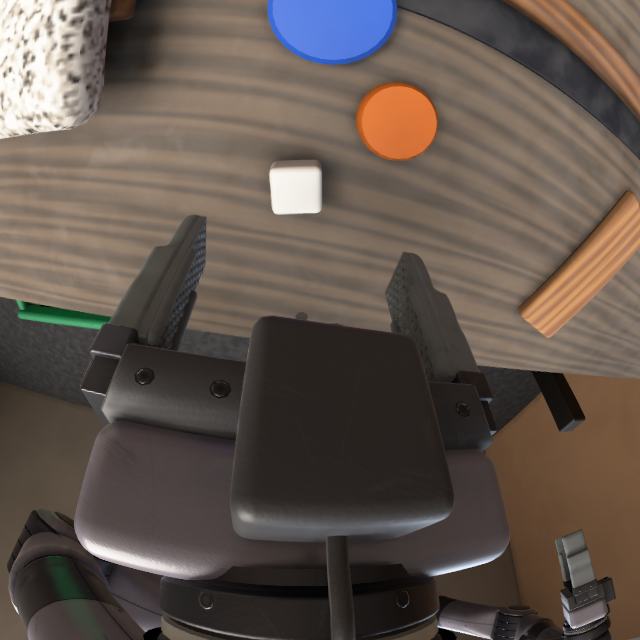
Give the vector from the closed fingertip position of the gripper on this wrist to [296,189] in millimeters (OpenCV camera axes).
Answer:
(-9, -68, 78)

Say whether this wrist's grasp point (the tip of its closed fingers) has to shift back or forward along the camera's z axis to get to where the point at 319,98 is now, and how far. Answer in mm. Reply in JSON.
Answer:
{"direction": "forward", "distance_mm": 52}

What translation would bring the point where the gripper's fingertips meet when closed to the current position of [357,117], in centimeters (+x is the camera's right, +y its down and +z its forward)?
(3.7, -12.3, 5.8)

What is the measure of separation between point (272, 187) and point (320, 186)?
0.120ft

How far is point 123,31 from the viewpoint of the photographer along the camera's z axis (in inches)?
5.81

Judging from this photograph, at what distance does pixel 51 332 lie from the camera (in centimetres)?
142.9

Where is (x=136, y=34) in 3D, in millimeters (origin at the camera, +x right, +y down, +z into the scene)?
(-142, -221, 152)

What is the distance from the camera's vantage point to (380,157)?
0.792 feet

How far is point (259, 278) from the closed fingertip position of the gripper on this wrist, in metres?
0.18

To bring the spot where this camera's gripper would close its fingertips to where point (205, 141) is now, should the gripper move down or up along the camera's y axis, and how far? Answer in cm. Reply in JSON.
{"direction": "up", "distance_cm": 11.4}

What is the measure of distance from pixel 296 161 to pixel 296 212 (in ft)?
0.14

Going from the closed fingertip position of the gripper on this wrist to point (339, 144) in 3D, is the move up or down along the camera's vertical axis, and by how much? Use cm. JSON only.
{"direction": "up", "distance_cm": 10.9}

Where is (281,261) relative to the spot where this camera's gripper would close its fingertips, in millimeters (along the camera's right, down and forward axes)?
(-29, -26, 155)

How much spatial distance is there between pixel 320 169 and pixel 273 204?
0.05 meters

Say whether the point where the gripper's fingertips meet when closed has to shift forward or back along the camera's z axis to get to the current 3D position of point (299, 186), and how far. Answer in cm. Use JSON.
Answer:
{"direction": "forward", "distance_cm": 7.6}

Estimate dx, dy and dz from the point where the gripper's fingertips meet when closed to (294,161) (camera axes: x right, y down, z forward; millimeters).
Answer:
(-12, -94, 79)

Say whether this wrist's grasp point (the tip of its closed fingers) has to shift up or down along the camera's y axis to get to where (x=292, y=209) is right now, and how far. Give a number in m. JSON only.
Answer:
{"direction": "up", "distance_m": 0.056}

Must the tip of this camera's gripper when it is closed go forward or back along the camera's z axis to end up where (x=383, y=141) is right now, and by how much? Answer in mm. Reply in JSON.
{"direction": "forward", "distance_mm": 67}

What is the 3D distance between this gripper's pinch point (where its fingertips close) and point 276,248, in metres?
0.15

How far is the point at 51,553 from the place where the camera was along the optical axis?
11.3 cm
